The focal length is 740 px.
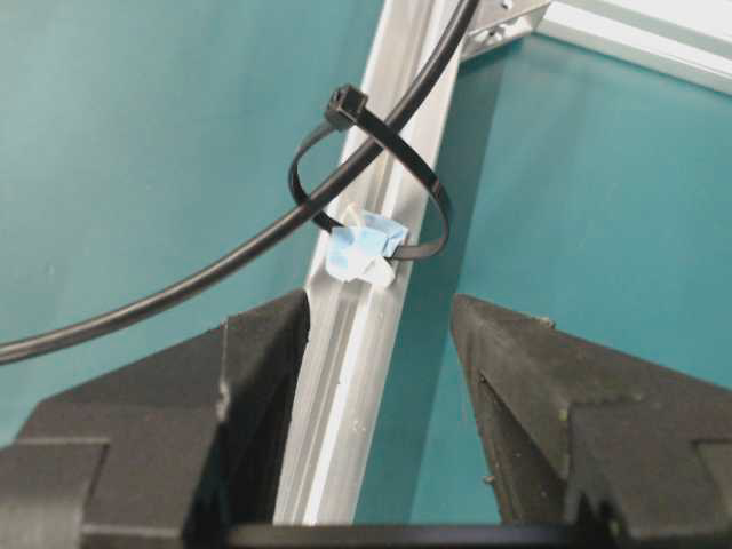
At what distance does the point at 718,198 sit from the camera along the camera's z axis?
0.955ft

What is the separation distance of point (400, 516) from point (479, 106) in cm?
15.4

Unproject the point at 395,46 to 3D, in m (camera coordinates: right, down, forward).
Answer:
(0.012, -0.082, 0.255)

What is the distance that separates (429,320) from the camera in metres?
0.255

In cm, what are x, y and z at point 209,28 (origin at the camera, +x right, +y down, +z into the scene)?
(-5.6, -9.6, 27.7)

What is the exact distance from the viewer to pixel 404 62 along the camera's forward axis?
256 mm

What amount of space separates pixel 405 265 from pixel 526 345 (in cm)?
11.3

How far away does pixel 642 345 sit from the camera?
0.265 meters

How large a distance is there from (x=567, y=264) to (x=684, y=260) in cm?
4.7

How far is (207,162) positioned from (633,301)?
0.161 metres

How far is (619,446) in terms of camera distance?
3.39 inches

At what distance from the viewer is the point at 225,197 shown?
25.6 centimetres

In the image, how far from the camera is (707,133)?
0.300 metres

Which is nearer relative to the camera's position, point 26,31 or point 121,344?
point 121,344

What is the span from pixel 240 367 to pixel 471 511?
15.3 centimetres

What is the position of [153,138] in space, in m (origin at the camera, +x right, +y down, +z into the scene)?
(-0.072, -0.051, 0.259)

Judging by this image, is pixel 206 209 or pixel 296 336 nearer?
pixel 296 336

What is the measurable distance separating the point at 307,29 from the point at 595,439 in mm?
231

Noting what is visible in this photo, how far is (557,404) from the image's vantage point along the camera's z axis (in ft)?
0.327

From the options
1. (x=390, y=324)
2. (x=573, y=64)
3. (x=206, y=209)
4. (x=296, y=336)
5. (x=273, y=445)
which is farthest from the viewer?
(x=573, y=64)

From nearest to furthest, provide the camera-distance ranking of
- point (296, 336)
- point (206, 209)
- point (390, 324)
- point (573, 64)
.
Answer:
point (296, 336)
point (390, 324)
point (206, 209)
point (573, 64)

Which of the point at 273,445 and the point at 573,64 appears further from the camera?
the point at 573,64

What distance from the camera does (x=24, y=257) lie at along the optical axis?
23.8 cm
